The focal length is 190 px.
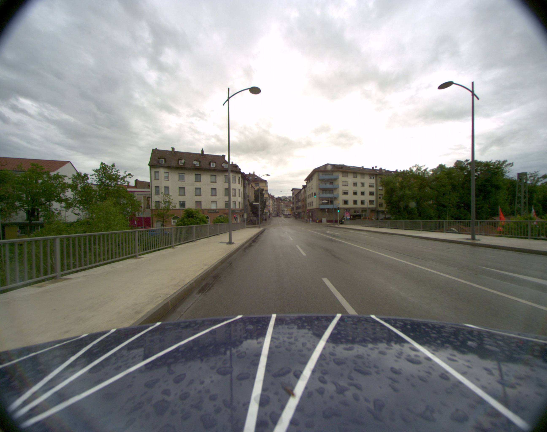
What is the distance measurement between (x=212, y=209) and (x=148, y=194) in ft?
57.5

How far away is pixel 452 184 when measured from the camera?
48270mm

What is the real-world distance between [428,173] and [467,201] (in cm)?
1667

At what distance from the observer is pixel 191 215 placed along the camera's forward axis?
30029 millimetres

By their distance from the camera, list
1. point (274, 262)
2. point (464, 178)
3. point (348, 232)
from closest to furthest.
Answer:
point (274, 262), point (348, 232), point (464, 178)

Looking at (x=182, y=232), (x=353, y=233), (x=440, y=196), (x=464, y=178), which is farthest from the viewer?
(x=464, y=178)

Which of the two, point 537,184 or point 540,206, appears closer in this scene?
point 537,184

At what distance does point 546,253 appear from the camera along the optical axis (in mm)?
8654

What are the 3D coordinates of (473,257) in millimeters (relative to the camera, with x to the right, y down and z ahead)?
(9433, 1875, 9134)

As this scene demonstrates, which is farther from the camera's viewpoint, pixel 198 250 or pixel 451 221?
pixel 451 221

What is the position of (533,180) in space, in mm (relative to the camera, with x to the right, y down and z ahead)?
(88762, -12877, 65834)

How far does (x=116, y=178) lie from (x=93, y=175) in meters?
2.69

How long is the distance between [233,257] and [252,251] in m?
1.56

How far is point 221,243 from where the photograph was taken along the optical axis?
12.0 meters

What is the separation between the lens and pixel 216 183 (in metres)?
45.4

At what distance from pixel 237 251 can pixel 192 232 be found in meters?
3.77

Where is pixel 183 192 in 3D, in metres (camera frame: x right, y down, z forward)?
(-20.39, -5.77, 43.07)

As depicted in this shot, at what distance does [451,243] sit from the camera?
12.7 m

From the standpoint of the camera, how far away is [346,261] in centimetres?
877

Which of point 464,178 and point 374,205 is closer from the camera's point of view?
point 464,178

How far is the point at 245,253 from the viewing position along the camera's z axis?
9456mm

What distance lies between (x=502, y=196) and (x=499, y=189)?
1253 cm

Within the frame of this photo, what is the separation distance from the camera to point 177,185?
42.3m
